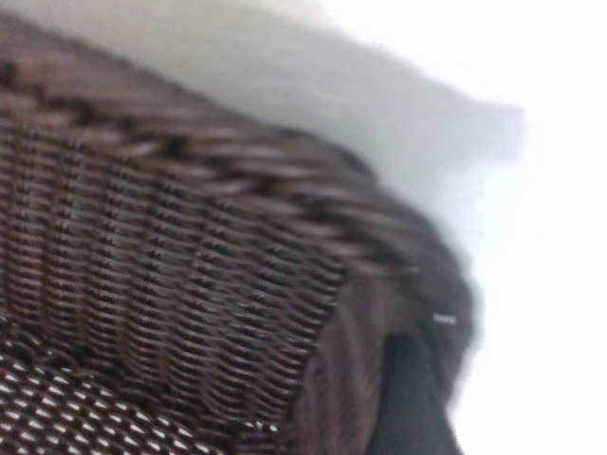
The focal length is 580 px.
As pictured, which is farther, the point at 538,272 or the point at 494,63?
the point at 538,272

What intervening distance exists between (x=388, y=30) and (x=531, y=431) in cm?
17.9

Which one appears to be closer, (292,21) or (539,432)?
(292,21)

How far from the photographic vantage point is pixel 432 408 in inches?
3.70

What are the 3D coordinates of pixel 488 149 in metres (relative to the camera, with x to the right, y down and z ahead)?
(0.069, -0.030, 0.211)

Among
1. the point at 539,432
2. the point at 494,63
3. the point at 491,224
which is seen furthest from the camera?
the point at 539,432

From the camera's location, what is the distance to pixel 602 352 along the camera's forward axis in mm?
230

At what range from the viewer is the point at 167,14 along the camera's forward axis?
0.734ft

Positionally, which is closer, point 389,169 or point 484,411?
point 389,169

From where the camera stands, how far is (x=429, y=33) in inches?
7.93

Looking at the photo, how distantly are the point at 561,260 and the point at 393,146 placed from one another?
77 mm

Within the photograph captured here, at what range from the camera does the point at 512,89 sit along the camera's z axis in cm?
20.2

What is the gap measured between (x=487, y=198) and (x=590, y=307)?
0.059 metres

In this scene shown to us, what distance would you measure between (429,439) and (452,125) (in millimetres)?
149

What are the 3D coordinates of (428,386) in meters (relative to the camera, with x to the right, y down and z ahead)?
(0.023, 0.027, 0.101)

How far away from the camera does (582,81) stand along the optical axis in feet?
0.639

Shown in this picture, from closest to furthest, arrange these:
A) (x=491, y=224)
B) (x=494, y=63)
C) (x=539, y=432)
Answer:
1. (x=494, y=63)
2. (x=491, y=224)
3. (x=539, y=432)

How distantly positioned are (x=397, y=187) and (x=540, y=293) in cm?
7.0

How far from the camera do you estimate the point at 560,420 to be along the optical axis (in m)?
0.247

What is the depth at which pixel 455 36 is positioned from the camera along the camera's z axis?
199mm

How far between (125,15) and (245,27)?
0.163 feet

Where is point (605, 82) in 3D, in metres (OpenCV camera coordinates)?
(0.102, -0.050, 0.193)

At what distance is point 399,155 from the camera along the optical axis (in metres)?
0.221
